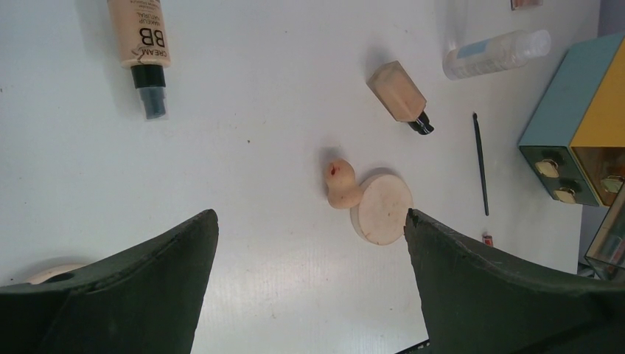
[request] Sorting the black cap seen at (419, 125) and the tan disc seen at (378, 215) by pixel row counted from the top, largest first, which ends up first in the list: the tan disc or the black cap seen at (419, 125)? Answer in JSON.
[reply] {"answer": "the tan disc"}
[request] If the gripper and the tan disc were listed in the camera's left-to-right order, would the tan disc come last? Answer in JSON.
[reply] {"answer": "yes"}
